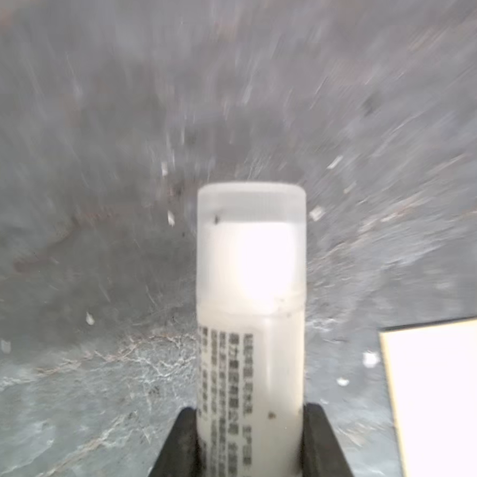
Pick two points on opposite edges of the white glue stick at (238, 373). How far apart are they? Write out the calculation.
True span ~ 2.2 cm
Edge pixels: (199, 373), (303, 373)
Span in the image = 303 - 199 = 104 px
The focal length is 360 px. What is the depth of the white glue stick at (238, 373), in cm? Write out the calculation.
Distance from the camera = focal length * true span / span in the image = 360 * 2.2 / 104 = 7.6 cm
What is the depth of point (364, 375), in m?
0.167
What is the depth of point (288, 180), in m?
0.182
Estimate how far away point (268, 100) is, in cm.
18.9
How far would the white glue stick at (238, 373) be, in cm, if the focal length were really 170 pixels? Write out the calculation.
Distance from the camera = focal length * true span / span in the image = 170 * 2.2 / 104 = 3.6 cm
